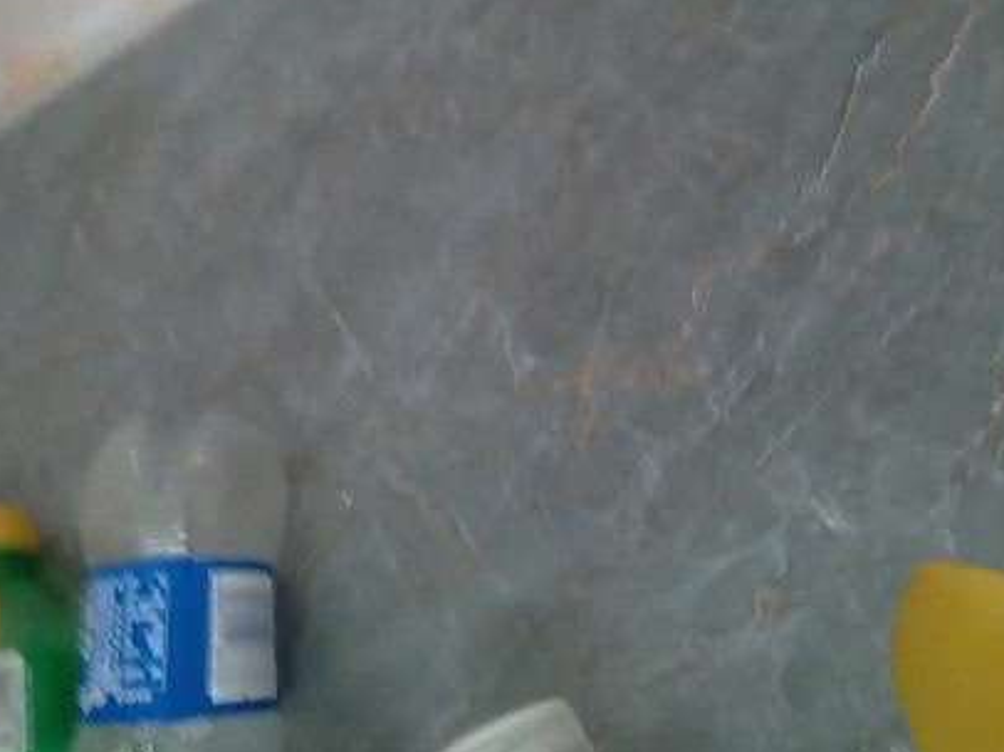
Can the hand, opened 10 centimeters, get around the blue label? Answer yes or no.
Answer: Yes.
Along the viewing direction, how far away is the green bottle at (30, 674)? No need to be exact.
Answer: I'd estimate 28 centimeters.
